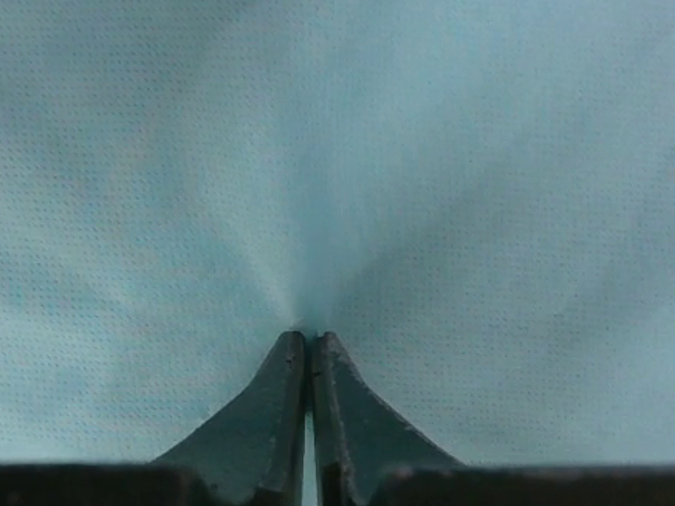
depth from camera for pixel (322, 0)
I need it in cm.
Roughly 14.0 centimeters.
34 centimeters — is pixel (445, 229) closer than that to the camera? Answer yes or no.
yes
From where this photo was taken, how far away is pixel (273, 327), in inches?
Its depth is about 5.8 inches.
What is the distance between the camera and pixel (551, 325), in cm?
Approximately 15.3 centimeters.
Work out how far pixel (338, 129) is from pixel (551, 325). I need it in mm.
Looks like 65 millimeters.
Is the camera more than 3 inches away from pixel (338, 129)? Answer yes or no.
yes
